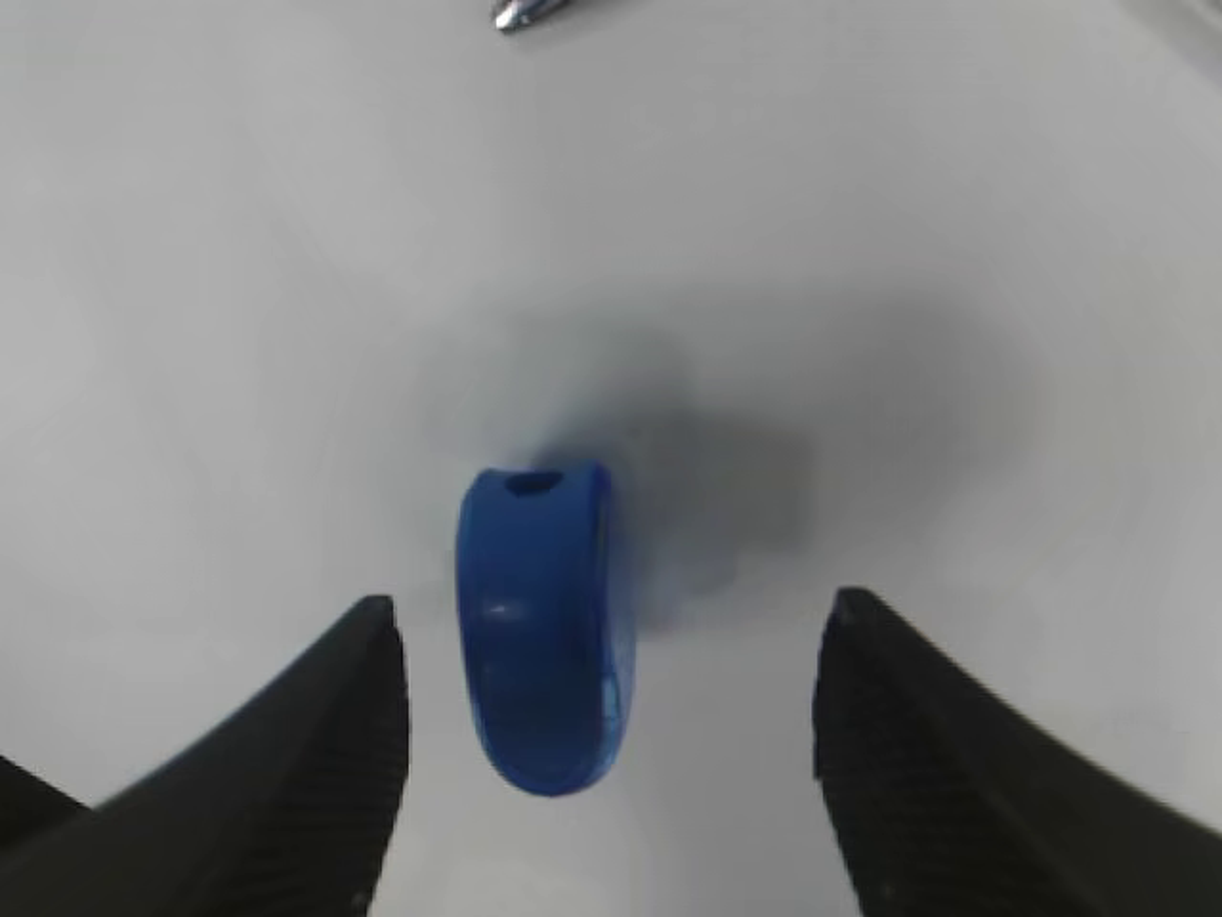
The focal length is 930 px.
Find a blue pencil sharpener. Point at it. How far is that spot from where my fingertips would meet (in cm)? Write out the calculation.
Where the fingertips would meet: at (605, 619), depth: about 12.1 cm
Blue pencil sharpener: at (541, 623), depth: about 11.6 cm
Ahead = object depth - fingertip depth = 11.6 - 12.1 = -0.5 cm
Right of the fingertips: about -0.8 cm
Down from the fingertips: about -0.1 cm
Total distance = sqrt(ahead^2 + right^2 + down^2) = sqrt((-0.5)^2 + (-0.8)^2 + (-0.1)^2) = 0.9 cm
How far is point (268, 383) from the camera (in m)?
0.142
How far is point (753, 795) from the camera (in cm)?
16.8
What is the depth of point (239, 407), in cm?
14.4
